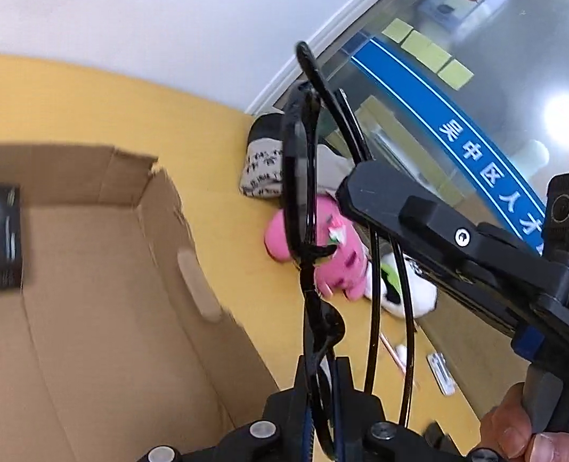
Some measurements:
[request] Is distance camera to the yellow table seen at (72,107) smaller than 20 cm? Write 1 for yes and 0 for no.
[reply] 0
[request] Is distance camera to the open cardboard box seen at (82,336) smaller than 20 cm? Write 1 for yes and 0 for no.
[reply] 0
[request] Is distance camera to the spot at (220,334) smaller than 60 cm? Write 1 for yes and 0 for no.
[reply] 1
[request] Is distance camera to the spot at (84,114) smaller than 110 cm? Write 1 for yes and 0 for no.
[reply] 1
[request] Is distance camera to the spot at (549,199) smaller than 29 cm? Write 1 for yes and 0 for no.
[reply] 1
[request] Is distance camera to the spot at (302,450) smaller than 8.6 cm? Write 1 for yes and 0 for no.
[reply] 1
